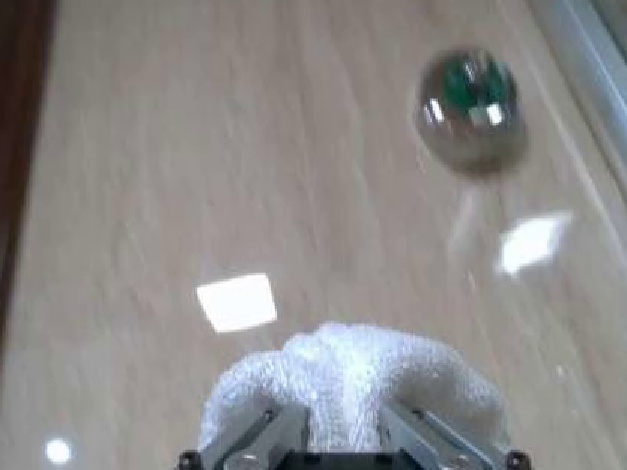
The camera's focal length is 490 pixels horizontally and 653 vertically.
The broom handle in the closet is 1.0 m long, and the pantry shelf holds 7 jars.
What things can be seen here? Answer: Gripper jaws, white cloth, shiny round object, light brown surface, light reflections
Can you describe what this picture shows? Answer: A gripper holds a fuzzy white cloth over a shiny, light brown surface, with a round, shiny object with some green in it near the top right.
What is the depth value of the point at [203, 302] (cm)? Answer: That's 37.2 centimeters.
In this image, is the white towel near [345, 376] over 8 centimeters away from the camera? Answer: Yep.
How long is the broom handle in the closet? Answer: The broom handle is 1.0 m long.
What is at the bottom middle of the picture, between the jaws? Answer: A fuzzy white cloth
